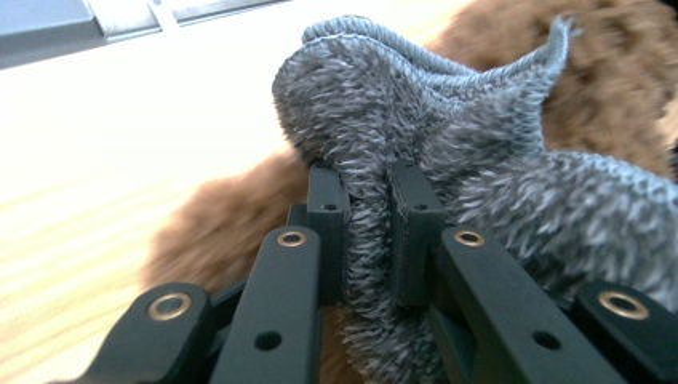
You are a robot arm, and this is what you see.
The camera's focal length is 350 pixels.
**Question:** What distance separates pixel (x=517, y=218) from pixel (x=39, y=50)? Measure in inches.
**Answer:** 69.9 in

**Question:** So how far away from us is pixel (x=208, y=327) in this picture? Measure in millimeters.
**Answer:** 62 mm

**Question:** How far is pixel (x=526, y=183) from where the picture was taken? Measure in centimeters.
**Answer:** 9.6 cm

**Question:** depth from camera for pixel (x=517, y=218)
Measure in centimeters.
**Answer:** 9.3 cm

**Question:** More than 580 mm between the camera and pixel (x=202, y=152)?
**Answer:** No

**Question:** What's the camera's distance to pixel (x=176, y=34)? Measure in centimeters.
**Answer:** 36.7 cm

